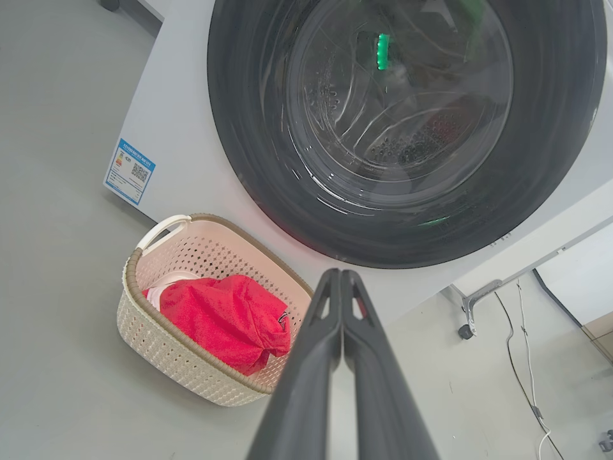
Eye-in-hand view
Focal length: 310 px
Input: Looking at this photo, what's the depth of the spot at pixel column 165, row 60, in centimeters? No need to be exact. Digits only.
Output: 39
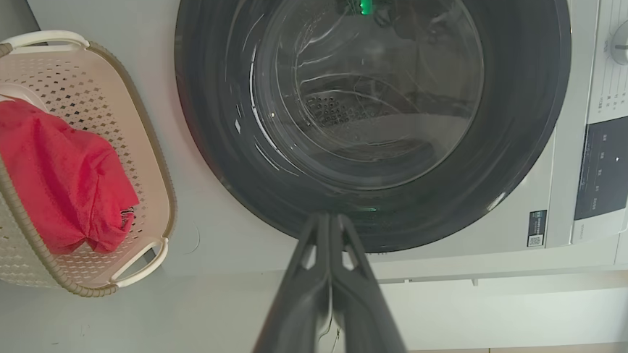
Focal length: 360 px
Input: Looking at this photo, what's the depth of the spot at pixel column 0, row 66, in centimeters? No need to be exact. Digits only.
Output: 30
